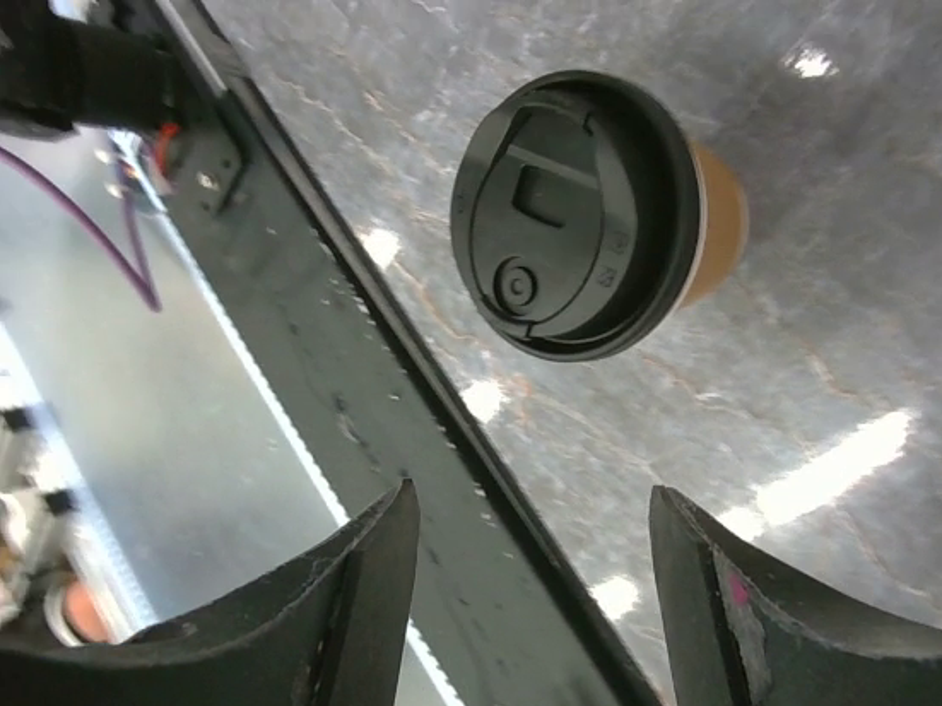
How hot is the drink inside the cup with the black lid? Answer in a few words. Can't tell from the photo
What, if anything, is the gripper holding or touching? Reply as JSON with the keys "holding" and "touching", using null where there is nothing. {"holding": null, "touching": null}
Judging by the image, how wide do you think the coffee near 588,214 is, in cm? Around 8.1 centimetres.
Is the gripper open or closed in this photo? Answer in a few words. It is open
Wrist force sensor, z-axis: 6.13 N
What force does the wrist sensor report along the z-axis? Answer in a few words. 6.13 N
